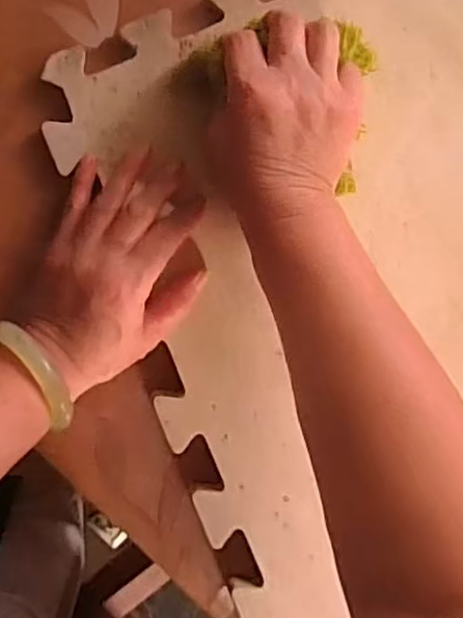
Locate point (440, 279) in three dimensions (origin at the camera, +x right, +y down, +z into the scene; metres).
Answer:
(0.132, -0.024, 0.442)

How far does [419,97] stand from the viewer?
416 mm

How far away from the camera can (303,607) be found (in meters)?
0.464

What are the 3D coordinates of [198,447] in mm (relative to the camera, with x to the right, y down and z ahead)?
(-24, 83, 436)

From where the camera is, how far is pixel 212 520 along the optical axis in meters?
0.445

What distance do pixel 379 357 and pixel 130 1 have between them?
0.879ft

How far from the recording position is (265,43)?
0.350 m

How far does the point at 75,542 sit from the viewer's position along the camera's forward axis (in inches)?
26.44

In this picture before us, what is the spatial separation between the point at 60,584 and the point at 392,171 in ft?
1.627

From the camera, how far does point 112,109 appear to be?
0.387 meters

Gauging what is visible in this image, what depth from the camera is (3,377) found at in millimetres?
362

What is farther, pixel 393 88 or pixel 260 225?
pixel 393 88

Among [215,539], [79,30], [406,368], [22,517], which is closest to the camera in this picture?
[406,368]

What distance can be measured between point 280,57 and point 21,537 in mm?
496

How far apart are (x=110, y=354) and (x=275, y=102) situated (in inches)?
6.82

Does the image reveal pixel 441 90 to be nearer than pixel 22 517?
Yes

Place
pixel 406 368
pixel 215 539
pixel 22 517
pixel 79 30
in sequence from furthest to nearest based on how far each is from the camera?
pixel 22 517 > pixel 215 539 > pixel 79 30 > pixel 406 368

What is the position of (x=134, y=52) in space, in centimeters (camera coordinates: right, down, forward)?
(-6.2, -16.7, 38.1)

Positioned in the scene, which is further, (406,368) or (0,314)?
(0,314)

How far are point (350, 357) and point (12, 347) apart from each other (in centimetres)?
18.4

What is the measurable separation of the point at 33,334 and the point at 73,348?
2.6cm

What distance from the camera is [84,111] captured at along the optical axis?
1.264ft

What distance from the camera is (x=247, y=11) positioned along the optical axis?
388 mm
